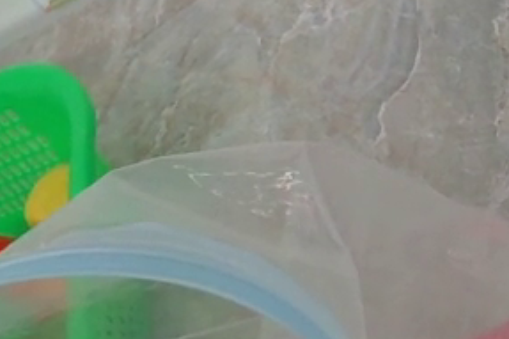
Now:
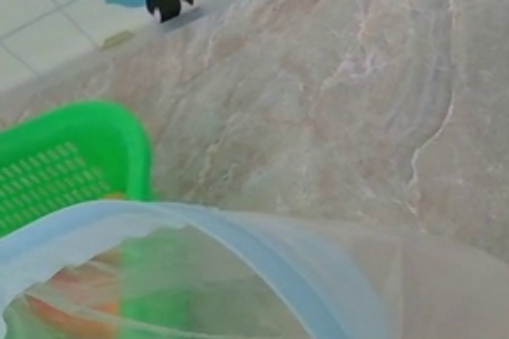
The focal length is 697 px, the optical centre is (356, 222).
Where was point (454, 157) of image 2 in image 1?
[423, 109]
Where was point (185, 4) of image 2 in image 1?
out of view
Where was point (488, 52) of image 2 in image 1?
out of view
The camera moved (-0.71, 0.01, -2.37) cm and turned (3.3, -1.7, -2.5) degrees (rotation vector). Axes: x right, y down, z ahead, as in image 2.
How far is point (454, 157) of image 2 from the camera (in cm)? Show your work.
Match in image 1: (423, 109)
Lens distortion: small
Without the rotation = (423, 109) rotated by (-3.3, 1.7, 2.5) degrees = (447, 153)
Shift in x = 447 − 454 = -7 px, too small to triangulate
Depth ≈ 41.8 cm
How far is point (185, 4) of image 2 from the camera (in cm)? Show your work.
Match in image 1: out of view, so can't triangulate
Depth ≈ 61.5 cm
